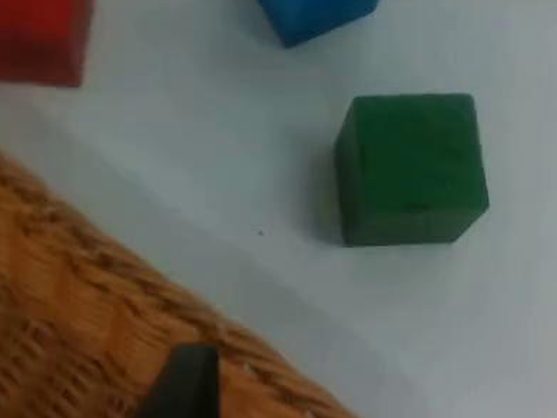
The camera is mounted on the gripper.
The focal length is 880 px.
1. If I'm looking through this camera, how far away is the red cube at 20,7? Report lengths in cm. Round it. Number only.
35
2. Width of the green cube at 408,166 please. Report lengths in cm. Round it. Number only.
6
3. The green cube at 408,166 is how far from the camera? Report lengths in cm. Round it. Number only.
34
